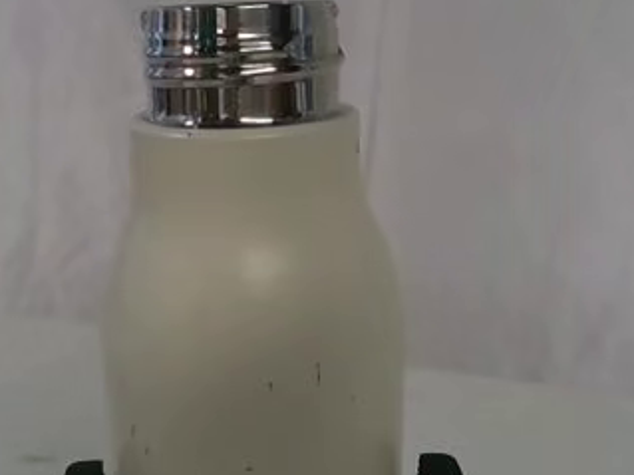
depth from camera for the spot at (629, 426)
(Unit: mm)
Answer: 445 millimetres
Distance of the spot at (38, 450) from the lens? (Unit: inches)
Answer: 16.4 inches
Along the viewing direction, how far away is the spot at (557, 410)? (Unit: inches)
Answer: 18.2 inches
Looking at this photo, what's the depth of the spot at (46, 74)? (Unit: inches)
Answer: 23.3 inches
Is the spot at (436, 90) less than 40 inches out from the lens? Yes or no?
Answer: yes
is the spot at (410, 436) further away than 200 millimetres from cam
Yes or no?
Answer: yes
